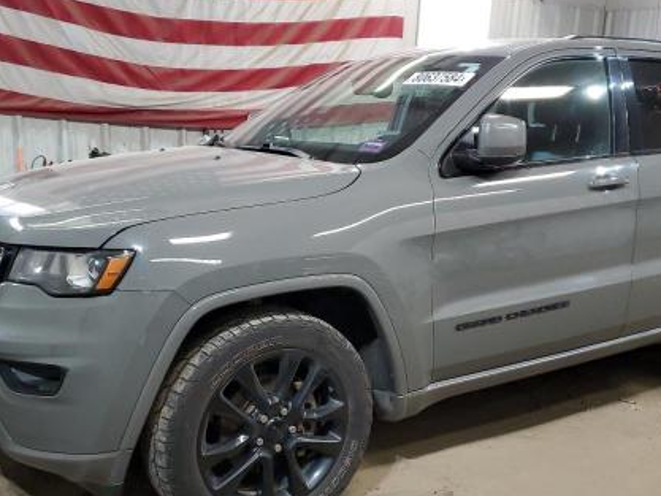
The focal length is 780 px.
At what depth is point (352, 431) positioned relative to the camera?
258 centimetres

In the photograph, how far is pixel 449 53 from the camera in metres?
3.23

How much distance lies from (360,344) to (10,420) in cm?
116

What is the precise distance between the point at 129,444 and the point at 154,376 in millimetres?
222

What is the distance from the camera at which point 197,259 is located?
2224 mm

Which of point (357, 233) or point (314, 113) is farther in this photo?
point (314, 113)

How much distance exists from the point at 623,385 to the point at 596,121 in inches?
58.7

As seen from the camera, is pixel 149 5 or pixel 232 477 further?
pixel 149 5

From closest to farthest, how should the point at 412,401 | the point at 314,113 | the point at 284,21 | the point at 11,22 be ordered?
the point at 412,401, the point at 314,113, the point at 11,22, the point at 284,21

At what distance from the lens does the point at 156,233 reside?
221 centimetres

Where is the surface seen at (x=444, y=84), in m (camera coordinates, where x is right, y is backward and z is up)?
(0.43, -2.98, 0.62)

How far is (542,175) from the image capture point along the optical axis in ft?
9.54

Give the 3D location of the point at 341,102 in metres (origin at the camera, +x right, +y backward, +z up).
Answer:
(0.05, -3.29, 0.61)

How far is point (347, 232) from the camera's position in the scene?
8.10 ft

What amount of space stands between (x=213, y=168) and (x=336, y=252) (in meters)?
0.57

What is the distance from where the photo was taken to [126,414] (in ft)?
7.23

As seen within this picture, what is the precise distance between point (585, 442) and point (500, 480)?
56cm

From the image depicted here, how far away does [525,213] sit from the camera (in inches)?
112

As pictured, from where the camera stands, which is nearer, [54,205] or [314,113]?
[54,205]

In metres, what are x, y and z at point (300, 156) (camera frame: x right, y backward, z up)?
(-0.11, -2.89, 0.34)

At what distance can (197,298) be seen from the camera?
2.22 meters

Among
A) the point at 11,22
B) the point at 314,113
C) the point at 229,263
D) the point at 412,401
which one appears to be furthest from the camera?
the point at 11,22

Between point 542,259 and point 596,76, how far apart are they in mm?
848
